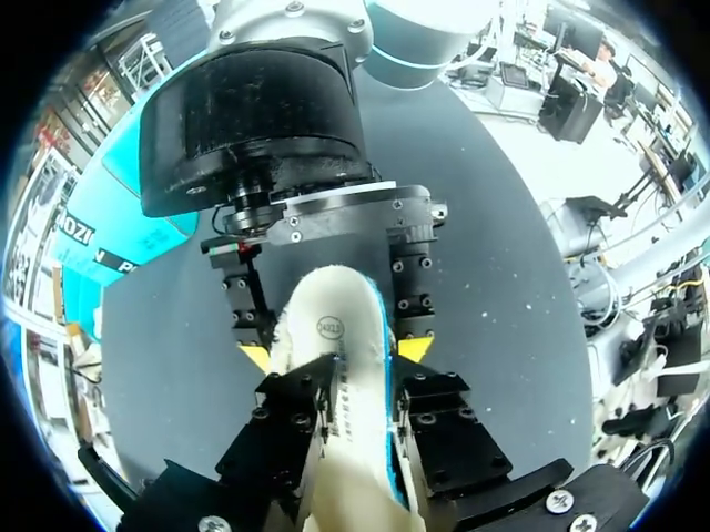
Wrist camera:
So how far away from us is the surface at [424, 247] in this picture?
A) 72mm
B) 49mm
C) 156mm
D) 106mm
D

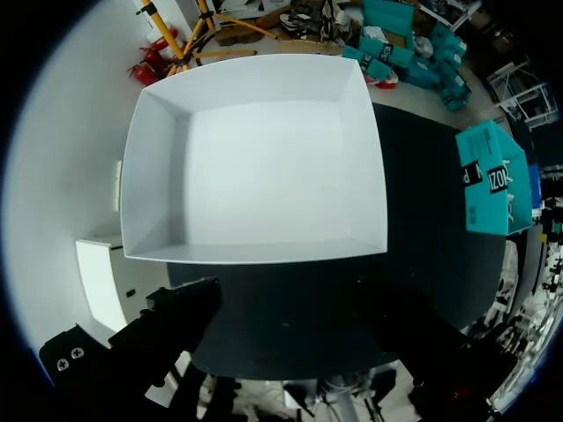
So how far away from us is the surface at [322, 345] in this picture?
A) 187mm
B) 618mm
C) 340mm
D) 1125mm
C

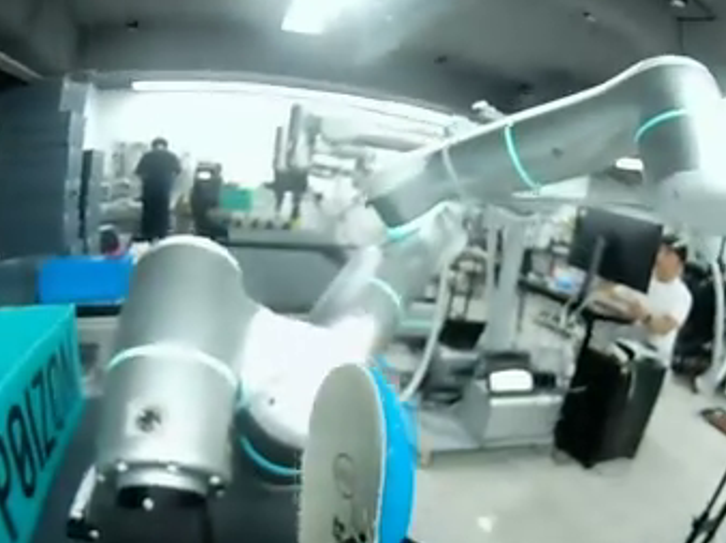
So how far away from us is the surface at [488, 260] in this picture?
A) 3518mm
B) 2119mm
B

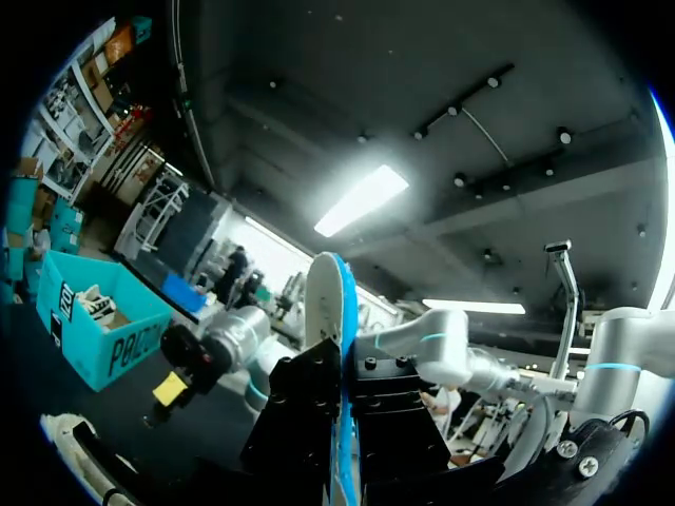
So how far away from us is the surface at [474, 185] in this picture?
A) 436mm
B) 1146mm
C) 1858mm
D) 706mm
C

